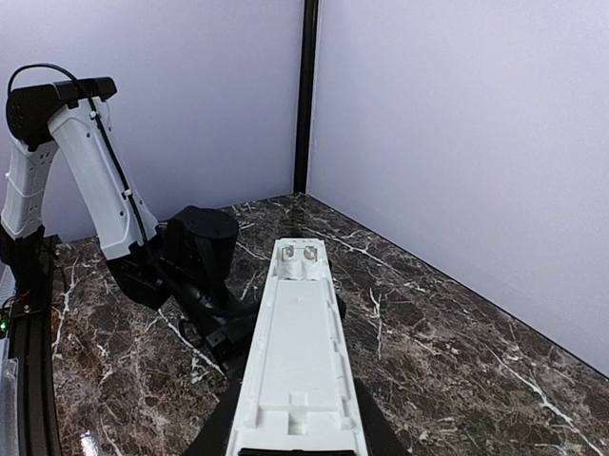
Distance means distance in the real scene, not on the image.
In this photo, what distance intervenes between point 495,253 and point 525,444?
365mm

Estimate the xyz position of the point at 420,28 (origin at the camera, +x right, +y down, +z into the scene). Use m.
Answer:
(0.262, -0.420, 0.564)

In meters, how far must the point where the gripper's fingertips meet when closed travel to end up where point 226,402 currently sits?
0.024

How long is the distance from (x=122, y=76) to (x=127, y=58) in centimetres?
4.4

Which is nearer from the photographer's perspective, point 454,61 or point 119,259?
point 119,259

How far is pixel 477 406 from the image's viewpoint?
33.9cm

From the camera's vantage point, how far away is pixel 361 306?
528mm

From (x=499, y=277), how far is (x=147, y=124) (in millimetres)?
841

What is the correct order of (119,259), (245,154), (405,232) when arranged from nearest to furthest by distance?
1. (119,259)
2. (405,232)
3. (245,154)

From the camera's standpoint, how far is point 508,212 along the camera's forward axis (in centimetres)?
51.1

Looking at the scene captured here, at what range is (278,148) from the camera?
3.138 ft

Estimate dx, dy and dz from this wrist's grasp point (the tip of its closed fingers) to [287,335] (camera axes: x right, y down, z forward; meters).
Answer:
(-0.003, -0.019, 0.003)

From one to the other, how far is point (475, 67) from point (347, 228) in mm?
469

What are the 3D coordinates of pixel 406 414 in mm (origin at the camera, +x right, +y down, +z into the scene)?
(136, 227, 338)

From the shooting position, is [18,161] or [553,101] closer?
[18,161]

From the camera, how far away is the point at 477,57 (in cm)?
48.6

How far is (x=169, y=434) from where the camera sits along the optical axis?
296 millimetres

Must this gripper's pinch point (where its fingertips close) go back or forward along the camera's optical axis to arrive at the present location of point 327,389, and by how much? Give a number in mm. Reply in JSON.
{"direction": "back", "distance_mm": 20}

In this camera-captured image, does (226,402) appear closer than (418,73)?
Yes

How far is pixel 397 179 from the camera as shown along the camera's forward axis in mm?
720

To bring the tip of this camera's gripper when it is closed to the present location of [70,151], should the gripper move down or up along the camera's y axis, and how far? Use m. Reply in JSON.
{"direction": "up", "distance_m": 0.136}

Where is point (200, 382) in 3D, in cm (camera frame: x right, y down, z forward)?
(-12.0, 19.4, 37.0)

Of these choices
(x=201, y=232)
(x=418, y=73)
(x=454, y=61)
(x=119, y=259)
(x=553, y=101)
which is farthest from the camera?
(x=418, y=73)

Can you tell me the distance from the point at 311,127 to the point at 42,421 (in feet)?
3.105

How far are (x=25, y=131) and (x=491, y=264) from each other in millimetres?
773

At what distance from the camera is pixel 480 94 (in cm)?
50.5

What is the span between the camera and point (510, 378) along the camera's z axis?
1.223ft
